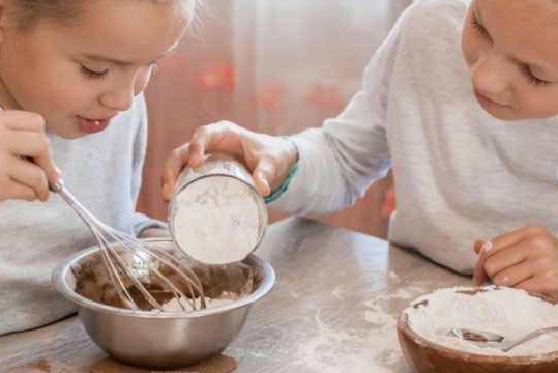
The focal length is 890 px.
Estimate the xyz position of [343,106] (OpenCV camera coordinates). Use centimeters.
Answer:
(16, -21, 230)

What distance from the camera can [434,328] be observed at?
1062 mm

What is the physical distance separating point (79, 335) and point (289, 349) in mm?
264

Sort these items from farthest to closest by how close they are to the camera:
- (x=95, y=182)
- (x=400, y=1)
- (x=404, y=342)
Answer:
1. (x=400, y=1)
2. (x=95, y=182)
3. (x=404, y=342)

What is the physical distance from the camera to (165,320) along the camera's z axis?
37.7 inches

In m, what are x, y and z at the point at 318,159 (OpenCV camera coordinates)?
(0.07, -0.05, 1.51)

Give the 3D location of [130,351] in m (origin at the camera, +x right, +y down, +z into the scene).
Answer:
(-0.17, 0.18, 0.99)

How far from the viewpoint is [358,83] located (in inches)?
88.9

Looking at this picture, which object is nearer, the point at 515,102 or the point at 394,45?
the point at 515,102

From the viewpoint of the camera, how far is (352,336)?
1.14 meters

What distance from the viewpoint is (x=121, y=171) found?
55.7 inches

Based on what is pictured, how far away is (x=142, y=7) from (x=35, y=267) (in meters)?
0.43

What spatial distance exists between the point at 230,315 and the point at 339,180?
1.93 ft

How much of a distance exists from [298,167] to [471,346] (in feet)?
1.72

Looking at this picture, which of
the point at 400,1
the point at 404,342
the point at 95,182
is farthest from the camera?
the point at 400,1

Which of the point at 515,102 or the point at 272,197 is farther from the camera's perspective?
the point at 272,197

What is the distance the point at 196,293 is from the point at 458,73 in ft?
1.96

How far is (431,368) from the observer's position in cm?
98

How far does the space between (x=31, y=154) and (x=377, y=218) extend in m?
1.48

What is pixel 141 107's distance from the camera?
1467mm

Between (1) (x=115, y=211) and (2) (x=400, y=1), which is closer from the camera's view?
(1) (x=115, y=211)

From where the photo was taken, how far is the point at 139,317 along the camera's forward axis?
0.95 metres

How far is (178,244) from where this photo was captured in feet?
3.44
